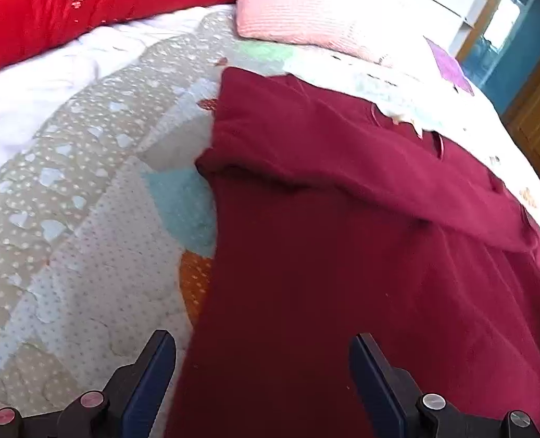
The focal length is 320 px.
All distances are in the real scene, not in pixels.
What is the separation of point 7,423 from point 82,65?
14.40 inches

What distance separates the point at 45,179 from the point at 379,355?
8.60 inches

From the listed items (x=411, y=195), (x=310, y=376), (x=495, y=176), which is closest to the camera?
(x=310, y=376)

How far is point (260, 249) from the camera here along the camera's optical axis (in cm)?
17.7

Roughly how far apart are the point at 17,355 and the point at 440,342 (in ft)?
0.761

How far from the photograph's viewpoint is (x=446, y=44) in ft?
5.447

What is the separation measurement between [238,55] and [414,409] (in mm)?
421

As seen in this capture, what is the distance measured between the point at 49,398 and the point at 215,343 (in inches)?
3.37

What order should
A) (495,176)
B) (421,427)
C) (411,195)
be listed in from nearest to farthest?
(421,427), (411,195), (495,176)

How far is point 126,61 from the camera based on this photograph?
31.0 cm

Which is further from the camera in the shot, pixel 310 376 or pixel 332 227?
pixel 332 227

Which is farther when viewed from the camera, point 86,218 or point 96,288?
point 86,218

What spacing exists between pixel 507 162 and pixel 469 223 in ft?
1.022

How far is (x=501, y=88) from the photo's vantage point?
7.931 ft

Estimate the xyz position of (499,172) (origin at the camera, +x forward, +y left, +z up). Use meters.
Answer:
(0.391, -0.344, 0.083)

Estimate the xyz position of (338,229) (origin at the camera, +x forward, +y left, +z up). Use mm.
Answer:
(204, -44, -6)

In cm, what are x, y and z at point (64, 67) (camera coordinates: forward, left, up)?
(28.6, 23.1, 18.5)

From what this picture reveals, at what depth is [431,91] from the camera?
54.5cm

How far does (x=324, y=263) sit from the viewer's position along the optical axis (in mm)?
182

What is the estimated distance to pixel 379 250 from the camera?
203 mm

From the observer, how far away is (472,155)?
14.85 inches

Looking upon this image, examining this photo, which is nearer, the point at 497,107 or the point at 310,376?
the point at 310,376

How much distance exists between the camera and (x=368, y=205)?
0.226m
